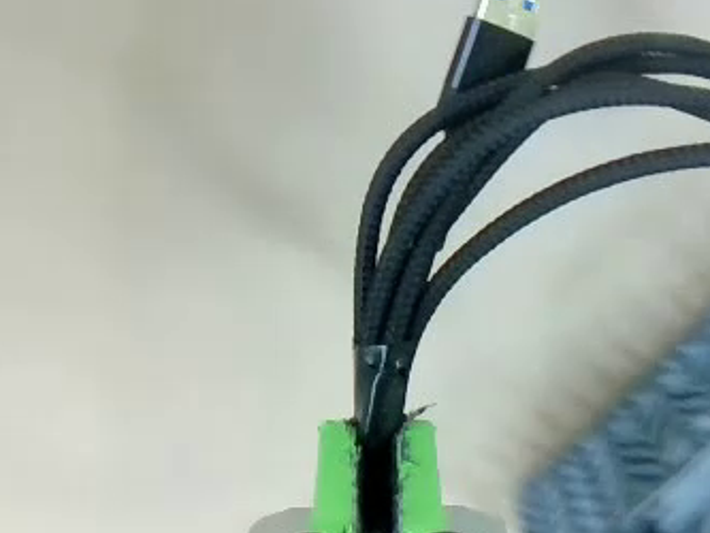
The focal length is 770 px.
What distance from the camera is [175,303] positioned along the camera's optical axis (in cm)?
32.4

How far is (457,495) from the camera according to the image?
14.99 inches

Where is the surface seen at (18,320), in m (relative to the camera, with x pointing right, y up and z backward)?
(-0.151, -0.025, -0.323)

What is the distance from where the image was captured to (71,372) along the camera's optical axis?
33.6 centimetres

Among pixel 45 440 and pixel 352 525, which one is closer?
pixel 352 525

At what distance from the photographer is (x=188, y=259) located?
1.037 ft

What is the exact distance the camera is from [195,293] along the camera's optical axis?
0.32 meters

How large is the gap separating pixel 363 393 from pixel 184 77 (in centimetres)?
18.1

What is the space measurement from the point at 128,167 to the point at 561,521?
0.24 metres

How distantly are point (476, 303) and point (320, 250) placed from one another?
0.237 ft

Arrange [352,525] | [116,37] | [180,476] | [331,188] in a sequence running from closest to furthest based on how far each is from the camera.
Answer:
[352,525] < [116,37] < [331,188] < [180,476]

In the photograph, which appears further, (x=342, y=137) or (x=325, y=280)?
(x=325, y=280)

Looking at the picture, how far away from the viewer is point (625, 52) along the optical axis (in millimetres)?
130

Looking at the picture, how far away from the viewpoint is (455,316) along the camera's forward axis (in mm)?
334

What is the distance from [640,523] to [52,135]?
11.14 inches

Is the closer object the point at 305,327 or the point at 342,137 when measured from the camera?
the point at 342,137

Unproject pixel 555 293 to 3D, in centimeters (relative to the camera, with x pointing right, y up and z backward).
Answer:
(8.8, -1.2, -33.3)

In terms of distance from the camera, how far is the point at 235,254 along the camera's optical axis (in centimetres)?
31.6

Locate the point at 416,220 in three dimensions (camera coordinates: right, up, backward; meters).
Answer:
(0.011, 0.008, -0.137)

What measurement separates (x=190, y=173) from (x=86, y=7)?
0.08 metres

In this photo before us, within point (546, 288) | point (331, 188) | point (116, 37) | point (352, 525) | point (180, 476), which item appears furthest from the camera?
point (180, 476)

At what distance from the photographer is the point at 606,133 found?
303mm

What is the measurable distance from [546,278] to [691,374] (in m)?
0.08
